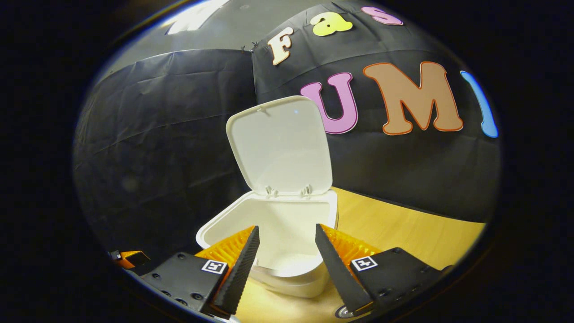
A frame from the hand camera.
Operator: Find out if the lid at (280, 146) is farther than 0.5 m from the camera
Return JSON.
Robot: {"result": false}
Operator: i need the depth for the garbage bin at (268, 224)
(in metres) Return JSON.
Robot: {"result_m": 0.335}
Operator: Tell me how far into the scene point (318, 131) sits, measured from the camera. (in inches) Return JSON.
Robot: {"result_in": 8.8}
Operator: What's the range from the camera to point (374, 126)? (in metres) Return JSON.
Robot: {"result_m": 0.448}
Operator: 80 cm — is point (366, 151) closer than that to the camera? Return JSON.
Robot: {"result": true}
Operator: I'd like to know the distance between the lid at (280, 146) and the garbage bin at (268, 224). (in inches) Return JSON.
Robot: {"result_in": 8.2}
